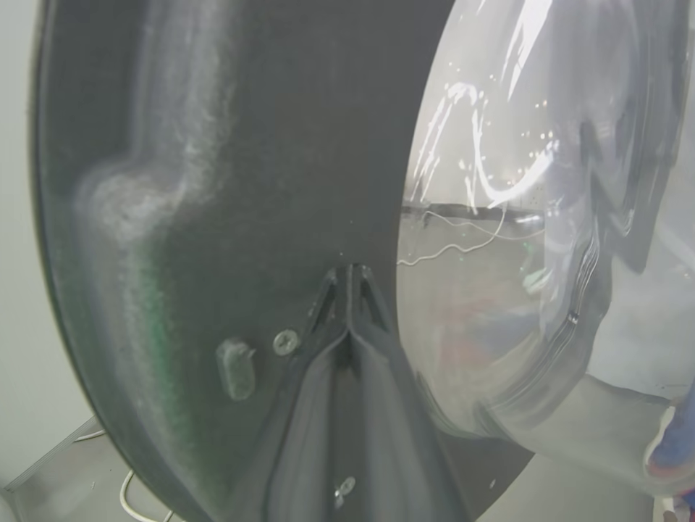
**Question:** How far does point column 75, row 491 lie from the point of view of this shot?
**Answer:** I'd say 27.9 inches.

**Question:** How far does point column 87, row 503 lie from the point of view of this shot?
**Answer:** I'd say 26.8 inches.

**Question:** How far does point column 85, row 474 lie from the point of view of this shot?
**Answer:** I'd say 29.0 inches.

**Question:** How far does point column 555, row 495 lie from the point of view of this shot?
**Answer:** I'd say 18.9 inches.

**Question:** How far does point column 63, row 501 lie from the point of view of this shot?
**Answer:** I'd say 27.1 inches.

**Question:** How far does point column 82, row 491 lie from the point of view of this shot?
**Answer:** I'd say 27.8 inches.

